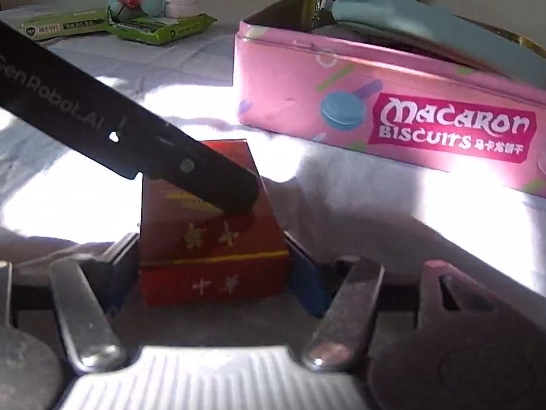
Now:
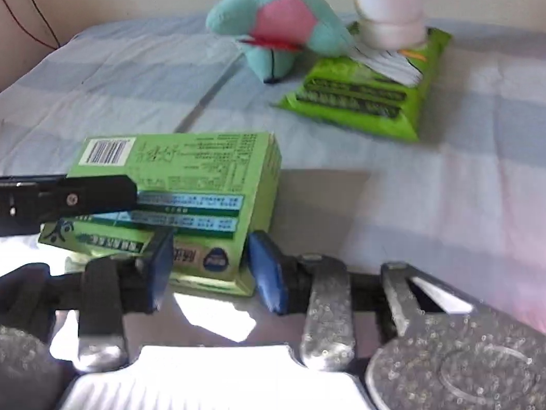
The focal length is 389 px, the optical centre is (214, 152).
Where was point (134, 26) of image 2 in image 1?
[59, 3]
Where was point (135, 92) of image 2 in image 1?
hidden
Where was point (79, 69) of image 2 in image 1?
[16, 17]
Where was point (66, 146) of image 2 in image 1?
out of view
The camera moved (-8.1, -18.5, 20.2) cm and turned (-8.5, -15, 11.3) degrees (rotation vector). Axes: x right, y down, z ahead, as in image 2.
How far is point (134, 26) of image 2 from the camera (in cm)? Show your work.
Match in image 1: (59, 3)
Lens distortion: too large to triangulate
Depth by eye ≈ 54.1 cm
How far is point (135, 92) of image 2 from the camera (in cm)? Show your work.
Match in image 1: hidden, so can't triangulate
Depth by eye ≈ 38.0 cm
